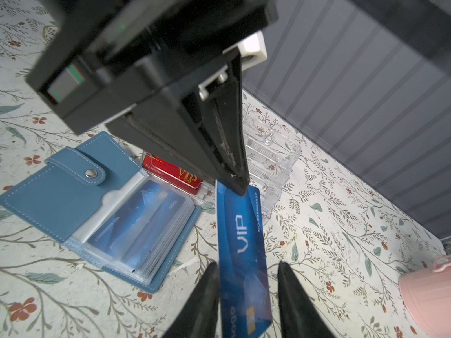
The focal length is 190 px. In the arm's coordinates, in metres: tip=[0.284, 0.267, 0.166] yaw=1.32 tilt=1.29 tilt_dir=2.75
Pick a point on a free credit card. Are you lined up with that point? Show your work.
Free credit card: at (241, 239)
Spot straight below the gripper: (244, 275)
Error right in the image ≈ -0.002 m
Error up in the image ≈ 0.017 m
Image right, in the arm's axes = (cos(yaw), sin(yaw)) = (cos(1.32), sin(1.32)) = (0.248, 0.969)
Image up, in the arm's axes = (-sin(yaw), cos(yaw)) = (-0.969, 0.248)
Move = error right × image right + error up × image up = -0.002 × (0.248, 0.969) + 0.017 × (-0.969, 0.248) = (-0.017, 0.002) m
New position = tip + move = (0.284, 0.267) + (-0.017, 0.002) = (0.267, 0.269) m
Distance to move = √((-0.017)² + 0.002²) = 0.017 m
Lined up (within 0.02 m)? 0.017 < 0.02, so yes
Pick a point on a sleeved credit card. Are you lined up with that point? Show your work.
Sleeved credit card: at (136, 216)
Spot straight below the gripper: (244, 275)
Error right in the image ≈ -0.076 m
Error up in the image ≈ 0.081 m
Image right, in the arm's axes = (cos(yaw), sin(yaw)) = (cos(1.32), sin(1.32)) = (0.248, 0.969)
Image up, in the arm's axes = (-sin(yaw), cos(yaw)) = (-0.969, 0.248)
Move = error right × image right + error up × image up = -0.076 × (0.248, 0.969) + 0.081 × (-0.969, 0.248) = (-0.097, -0.054) m
New position = tip + move = (0.284, 0.267) + (-0.097, -0.054) = (0.187, 0.213) m
Distance to move = √((-0.097)² + (-0.054)²) = 0.111 m
Lined up (within 0.02 m)? 0.111 ≥ 0.02, so no
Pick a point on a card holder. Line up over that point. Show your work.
Card holder: at (62, 198)
Spot straight below the gripper: (244, 275)
Error right in the image ≈ -0.140 m
Error up in the image ≈ 0.078 m
Image right, in the arm's axes = (cos(yaw), sin(yaw)) = (cos(1.32), sin(1.32)) = (0.248, 0.969)
Image up, in the arm's axes = (-sin(yaw), cos(yaw)) = (-0.969, 0.248)
Move = error right × image right + error up × image up = -0.140 × (0.248, 0.969) + 0.078 × (-0.969, 0.248) = (-0.110, -0.116) m
New position = tip + move = (0.284, 0.267) + (-0.110, -0.116) = (0.174, 0.151) m
Distance to move = √((-0.110)² + (-0.116)²) = 0.160 m
Lined up before moving (within 0.02 m)? 0.160 ≥ 0.02, so no
